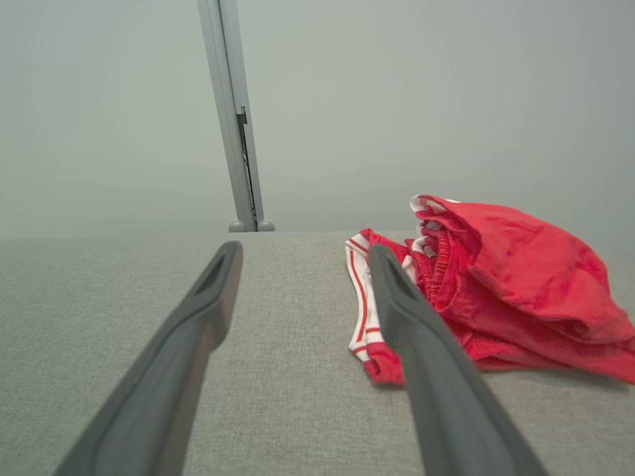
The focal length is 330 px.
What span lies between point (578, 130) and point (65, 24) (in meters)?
1.018

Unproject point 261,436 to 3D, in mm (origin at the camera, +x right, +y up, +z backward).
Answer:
(-37, -129, -211)

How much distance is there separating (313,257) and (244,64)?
17.24 inches

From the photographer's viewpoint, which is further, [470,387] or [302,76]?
[302,76]

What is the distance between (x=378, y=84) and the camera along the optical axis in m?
0.617

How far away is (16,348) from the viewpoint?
0.282 metres

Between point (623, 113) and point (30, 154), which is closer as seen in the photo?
point (623, 113)

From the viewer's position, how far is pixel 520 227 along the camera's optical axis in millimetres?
279

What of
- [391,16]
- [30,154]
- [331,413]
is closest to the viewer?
[331,413]

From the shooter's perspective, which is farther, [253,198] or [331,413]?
[253,198]

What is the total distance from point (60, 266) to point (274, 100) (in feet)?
1.524

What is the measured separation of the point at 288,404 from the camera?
229 mm

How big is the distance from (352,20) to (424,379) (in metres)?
0.648

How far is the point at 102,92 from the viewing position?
652 millimetres

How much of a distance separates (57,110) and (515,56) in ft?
3.053

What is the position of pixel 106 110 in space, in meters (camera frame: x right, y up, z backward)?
(-0.451, 0.274, -0.670)

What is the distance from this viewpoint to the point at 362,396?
0.231 meters

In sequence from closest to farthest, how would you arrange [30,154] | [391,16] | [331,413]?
[331,413], [391,16], [30,154]

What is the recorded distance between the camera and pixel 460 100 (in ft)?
2.040

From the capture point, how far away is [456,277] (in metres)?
0.231

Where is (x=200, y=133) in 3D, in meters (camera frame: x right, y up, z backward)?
(-0.251, 0.225, -0.684)

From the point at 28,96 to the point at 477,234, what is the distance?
911mm

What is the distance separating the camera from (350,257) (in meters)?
0.362
